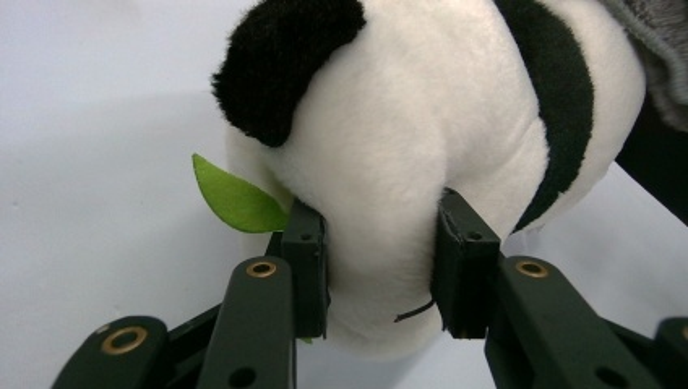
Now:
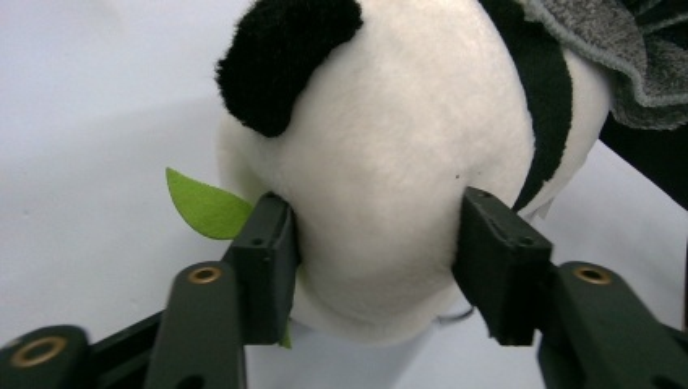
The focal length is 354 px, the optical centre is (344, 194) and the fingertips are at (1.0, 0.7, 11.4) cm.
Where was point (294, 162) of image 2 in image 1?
[293, 173]
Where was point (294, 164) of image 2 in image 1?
[294, 175]
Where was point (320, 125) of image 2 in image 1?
[317, 133]
